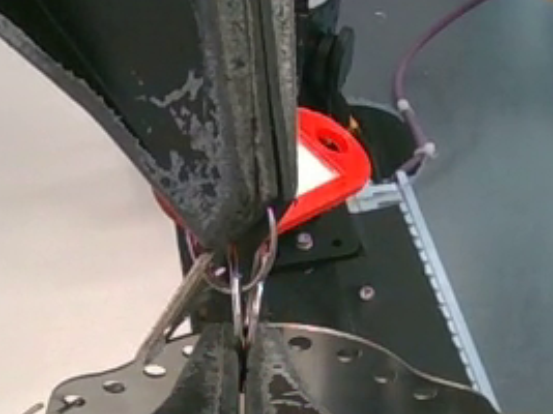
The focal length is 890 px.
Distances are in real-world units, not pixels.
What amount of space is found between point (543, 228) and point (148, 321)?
26.5 cm

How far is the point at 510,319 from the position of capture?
542mm

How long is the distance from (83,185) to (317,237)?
0.567ft

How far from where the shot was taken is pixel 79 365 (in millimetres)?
525

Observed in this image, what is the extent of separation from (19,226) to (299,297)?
19.9 cm

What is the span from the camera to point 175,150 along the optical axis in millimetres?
127

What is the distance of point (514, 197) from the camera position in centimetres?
61.1

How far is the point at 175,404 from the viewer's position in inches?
4.23

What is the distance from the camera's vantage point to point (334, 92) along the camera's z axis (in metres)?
0.536

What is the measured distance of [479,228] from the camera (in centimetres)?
59.1

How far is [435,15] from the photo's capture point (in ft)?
2.487

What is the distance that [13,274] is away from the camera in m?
0.572

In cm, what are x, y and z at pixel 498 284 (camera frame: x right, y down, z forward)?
(13.9, 4.9, 56.0)

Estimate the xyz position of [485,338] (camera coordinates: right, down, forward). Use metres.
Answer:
(0.125, 0.079, 0.533)

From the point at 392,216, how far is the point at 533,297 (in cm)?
10.5

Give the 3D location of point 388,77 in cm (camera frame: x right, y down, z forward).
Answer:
(8.7, -10.0, 70.1)

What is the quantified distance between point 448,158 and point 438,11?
18.1 centimetres

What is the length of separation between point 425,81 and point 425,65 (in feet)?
0.066
